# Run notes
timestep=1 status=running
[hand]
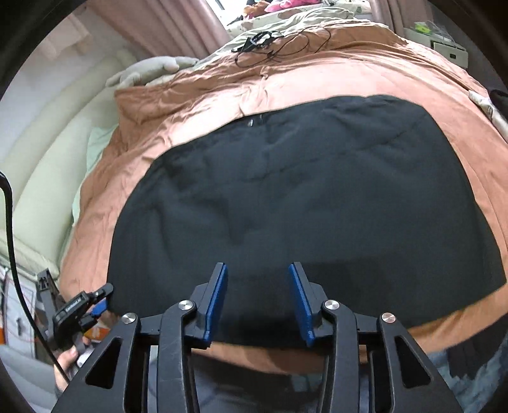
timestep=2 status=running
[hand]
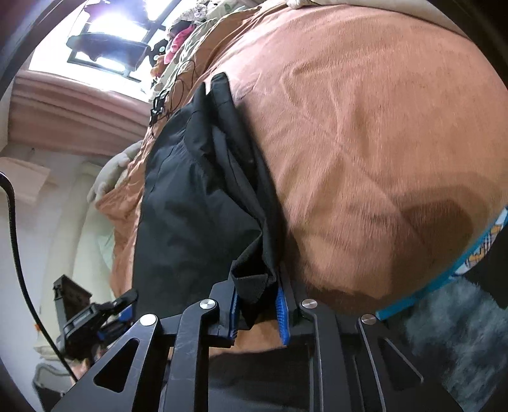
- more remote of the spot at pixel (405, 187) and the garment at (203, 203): garment at (203, 203)
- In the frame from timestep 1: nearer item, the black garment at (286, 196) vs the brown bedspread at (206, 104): black garment
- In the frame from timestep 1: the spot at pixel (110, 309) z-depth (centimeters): 25.8
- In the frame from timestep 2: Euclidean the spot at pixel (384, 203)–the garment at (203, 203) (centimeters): 13.1
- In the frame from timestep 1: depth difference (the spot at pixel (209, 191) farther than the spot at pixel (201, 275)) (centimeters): 6.7
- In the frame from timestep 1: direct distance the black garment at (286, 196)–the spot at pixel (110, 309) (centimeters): 36.2
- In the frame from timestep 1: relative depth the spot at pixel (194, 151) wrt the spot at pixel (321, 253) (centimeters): 15.5
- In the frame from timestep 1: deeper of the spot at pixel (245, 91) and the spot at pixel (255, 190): spot at pixel (245, 91)
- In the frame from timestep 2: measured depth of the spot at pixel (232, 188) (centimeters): 14.5
